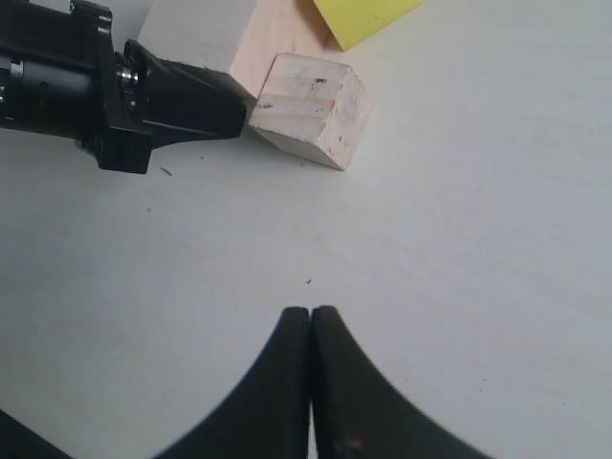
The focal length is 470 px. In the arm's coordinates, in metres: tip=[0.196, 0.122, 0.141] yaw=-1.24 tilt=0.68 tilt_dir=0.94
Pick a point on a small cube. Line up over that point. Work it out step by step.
Small cube: pixel (313, 110)
Going straight down, the gripper lands at: (422, 322)
Gap right in the picture ≈ -0.050 m
Gap up in the picture ≈ 0.117 m
Picture right, in the arm's axes = (cos(yaw), sin(yaw)) = (cos(-1.24), sin(-1.24)) = (0.325, -0.946)
Picture up, in the arm's axes = (-sin(yaw), cos(yaw)) = (0.946, 0.325)
Move = gap right × picture right + gap up × picture up = -0.050 × (0.325, -0.946) + 0.117 × (0.946, 0.325) = (0.094, 0.085) m
New position = tip + move = (0.196, 0.122) + (0.094, 0.085) = (0.290, 0.207) m
Distance to move = √(0.094² + 0.085²) = 0.127 m
Already lined up (within 0.02 m)? 0.127 ≥ 0.02, so no
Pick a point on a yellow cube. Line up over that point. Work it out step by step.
Yellow cube: pixel (354, 19)
Going straight down, the gripper lands at: (422, 322)
Gap right in the picture ≈ -0.037 m
Gap up in the picture ≈ 0.189 m
Picture right, in the arm's axes = (cos(yaw), sin(yaw)) = (cos(-1.24), sin(-1.24)) = (0.325, -0.946)
Picture up, in the arm's axes = (-sin(yaw), cos(yaw)) = (0.946, 0.325)
Move = gap right × picture right + gap up × picture up = -0.037 × (0.325, -0.946) + 0.189 × (0.946, 0.325) = (0.167, 0.096) m
New position = tip + move = (0.196, 0.122) + (0.167, 0.096) = (0.363, 0.218) m
Distance to move = √(0.167² + 0.096²) = 0.193 m
Already lined up (within 0.02 m)? 0.193 ≥ 0.02, so no
